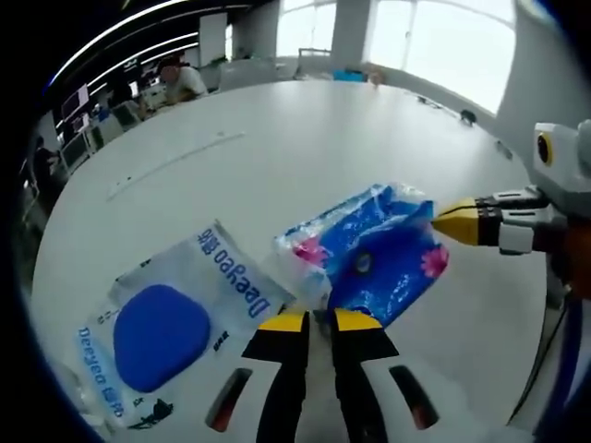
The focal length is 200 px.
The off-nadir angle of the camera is 41°.
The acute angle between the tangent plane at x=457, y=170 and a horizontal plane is 0°.
